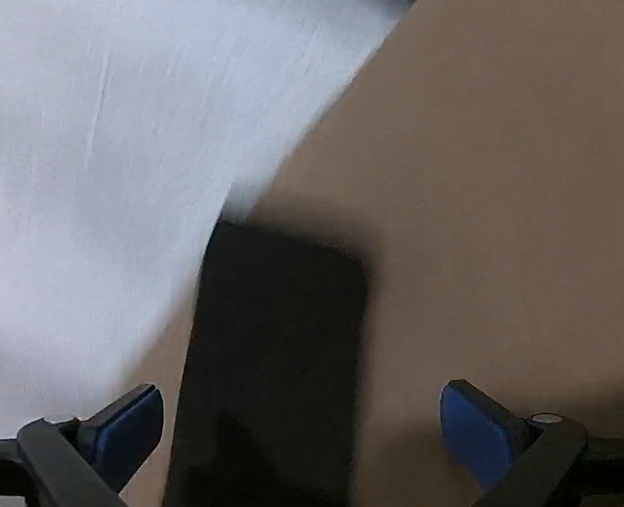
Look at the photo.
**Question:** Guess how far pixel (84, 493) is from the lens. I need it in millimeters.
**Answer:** 66 millimeters.

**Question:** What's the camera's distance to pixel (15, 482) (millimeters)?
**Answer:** 77 millimeters.

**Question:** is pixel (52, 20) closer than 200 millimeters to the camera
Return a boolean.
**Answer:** False

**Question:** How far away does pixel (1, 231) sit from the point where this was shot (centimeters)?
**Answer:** 47.4 centimeters.

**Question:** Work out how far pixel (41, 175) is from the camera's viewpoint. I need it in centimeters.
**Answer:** 45.4 centimeters.

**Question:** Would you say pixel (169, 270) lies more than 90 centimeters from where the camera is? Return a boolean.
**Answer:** False

